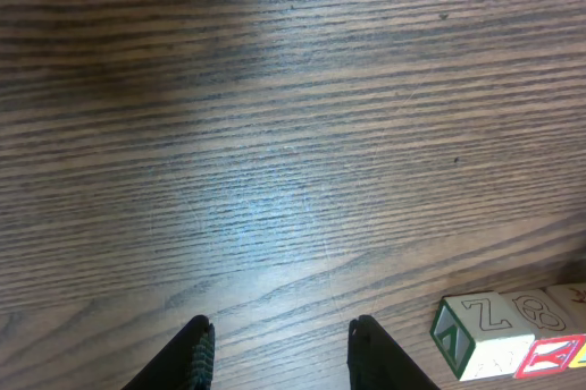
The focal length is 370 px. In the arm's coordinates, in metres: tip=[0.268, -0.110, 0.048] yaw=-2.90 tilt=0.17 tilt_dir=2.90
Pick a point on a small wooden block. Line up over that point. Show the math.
Small wooden block: pixel (482, 335)
Where the gripper would land: (252, 214)
Error right in the image ≈ 0.102 m
Error up in the image ≈ -0.060 m
Image right, in the arm's axes = (cos(yaw), sin(yaw)) = (cos(-2.90), sin(-2.90)) = (-0.971, -0.239)
Image up, in the arm's axes = (-sin(yaw), cos(yaw)) = (0.239, -0.971)
Move = error right × image right + error up × image up = 0.102 × (-0.971, -0.239) + (-0.060) × (0.239, -0.971) = (-0.113, 0.034) m
Goal = tip + move = (0.268, -0.110) + (-0.113, 0.034) = (0.155, -0.076) m
Length of the move = √((-0.113)² + 0.034²) = 0.118 m
Lined up before the move (within 0.02 m)? 0.118 ≥ 0.02, so no
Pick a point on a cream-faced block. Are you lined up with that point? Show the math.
Cream-faced block: pixel (560, 341)
Where the gripper would land: (252, 214)
Error right in the image ≈ 0.142 m
Error up in the image ≈ -0.067 m
Image right, in the arm's axes = (cos(yaw), sin(yaw)) = (cos(-2.90), sin(-2.90)) = (-0.971, -0.239)
Image up, in the arm's axes = (-sin(yaw), cos(yaw)) = (0.239, -0.971)
Move = error right × image right + error up × image up = 0.142 × (-0.971, -0.239) + (-0.067) × (0.239, -0.971) = (-0.154, 0.031) m
Goal = tip + move = (0.268, -0.110) + (-0.154, 0.031) = (0.114, -0.079) m
Length of the move = √((-0.154)² + 0.031²) = 0.157 m
Lined up (within 0.02 m)? 0.157 ≥ 0.02, so no
